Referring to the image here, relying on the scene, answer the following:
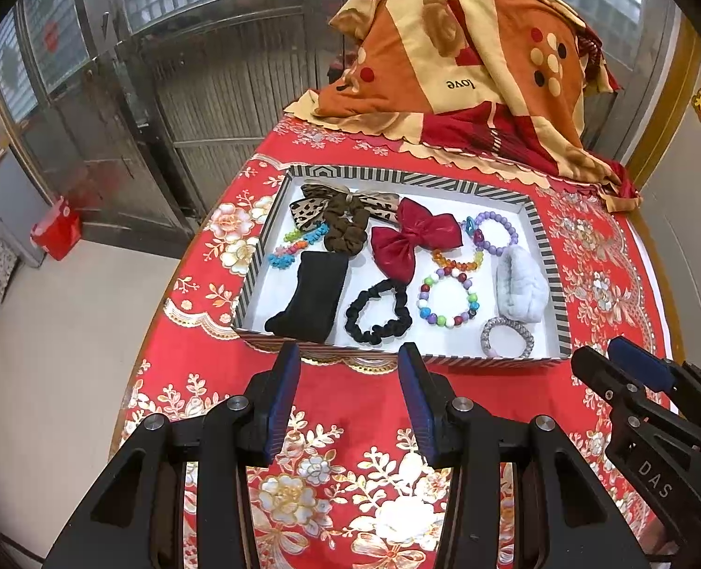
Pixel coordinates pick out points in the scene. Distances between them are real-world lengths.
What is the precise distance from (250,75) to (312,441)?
34.45 inches

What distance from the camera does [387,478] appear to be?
0.668ft

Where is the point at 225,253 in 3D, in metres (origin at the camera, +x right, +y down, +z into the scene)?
(-0.148, -0.037, 0.316)

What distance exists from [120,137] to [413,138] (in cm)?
108.4

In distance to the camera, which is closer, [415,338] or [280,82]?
[415,338]

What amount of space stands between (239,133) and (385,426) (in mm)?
949

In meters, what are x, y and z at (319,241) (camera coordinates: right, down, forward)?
(-0.035, -0.048, 0.323)

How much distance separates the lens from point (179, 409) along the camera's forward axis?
0.23 meters

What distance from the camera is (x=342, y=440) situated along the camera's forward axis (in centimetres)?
22.1

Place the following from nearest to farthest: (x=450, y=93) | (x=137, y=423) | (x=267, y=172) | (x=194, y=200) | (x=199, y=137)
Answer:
(x=137, y=423), (x=267, y=172), (x=450, y=93), (x=199, y=137), (x=194, y=200)

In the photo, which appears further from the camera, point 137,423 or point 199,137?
point 199,137

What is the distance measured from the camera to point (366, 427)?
8.96 inches

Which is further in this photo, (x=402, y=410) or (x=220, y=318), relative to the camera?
(x=220, y=318)

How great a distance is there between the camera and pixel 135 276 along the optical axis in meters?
1.25

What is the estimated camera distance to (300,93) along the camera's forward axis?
26.29 inches

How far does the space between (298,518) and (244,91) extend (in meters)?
0.96

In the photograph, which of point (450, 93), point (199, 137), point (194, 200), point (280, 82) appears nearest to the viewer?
point (450, 93)

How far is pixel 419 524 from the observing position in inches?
7.04

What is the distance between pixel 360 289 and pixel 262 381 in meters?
0.21

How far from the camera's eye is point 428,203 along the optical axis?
35.4cm

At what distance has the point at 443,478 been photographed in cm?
20.1

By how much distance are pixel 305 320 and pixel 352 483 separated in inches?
5.80

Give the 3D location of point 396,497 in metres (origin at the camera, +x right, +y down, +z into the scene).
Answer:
(0.040, 0.182, 0.194)
